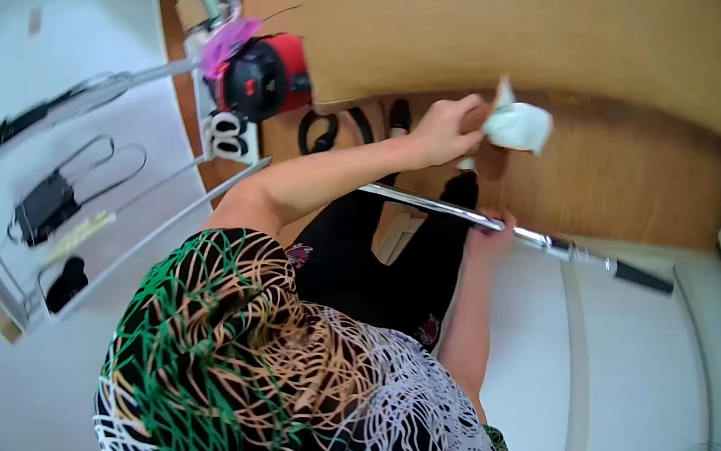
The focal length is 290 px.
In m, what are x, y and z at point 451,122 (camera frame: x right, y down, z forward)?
(0.119, -0.132, 0.343)

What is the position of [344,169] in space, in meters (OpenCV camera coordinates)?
(-0.019, -0.067, 0.340)

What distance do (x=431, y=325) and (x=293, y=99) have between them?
0.799 metres

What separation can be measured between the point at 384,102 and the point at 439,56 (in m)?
0.628

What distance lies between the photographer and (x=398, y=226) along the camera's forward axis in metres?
1.272

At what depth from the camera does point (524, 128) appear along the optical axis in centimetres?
32.6

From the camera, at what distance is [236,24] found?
71.4 cm

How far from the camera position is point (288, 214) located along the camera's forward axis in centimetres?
34.6

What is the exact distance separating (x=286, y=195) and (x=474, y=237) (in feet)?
1.207

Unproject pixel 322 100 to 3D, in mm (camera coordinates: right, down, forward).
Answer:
(-87, -293, 625)

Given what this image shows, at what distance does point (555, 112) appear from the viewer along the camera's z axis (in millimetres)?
802

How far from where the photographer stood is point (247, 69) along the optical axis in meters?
0.738

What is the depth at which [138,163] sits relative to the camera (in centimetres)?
82.8

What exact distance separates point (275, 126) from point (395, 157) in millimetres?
1231

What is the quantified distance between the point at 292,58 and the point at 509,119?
2.475 ft

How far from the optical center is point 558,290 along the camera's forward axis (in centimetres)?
79.4

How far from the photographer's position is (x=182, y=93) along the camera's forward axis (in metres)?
1.337

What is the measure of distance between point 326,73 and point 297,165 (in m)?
0.353
